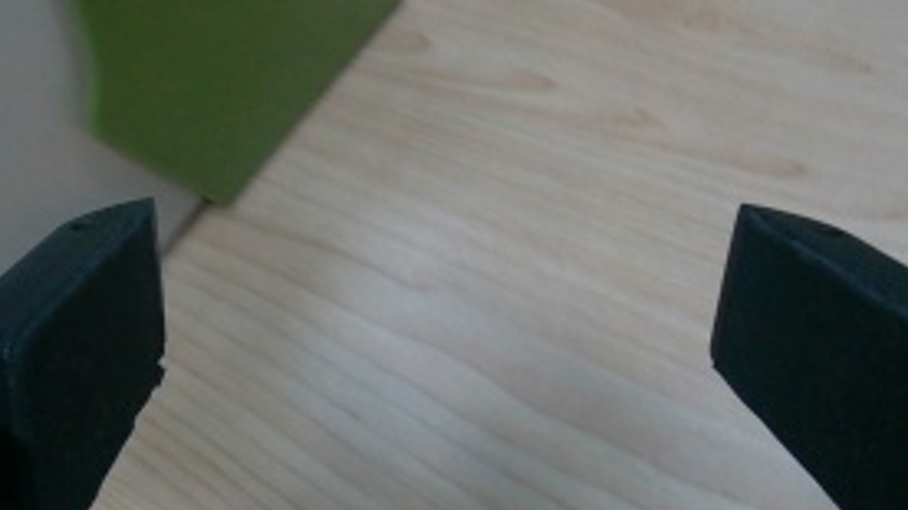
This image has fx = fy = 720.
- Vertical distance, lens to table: 18 cm
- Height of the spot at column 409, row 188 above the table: 0 cm
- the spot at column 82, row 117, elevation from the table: 7 cm
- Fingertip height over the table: 9 cm
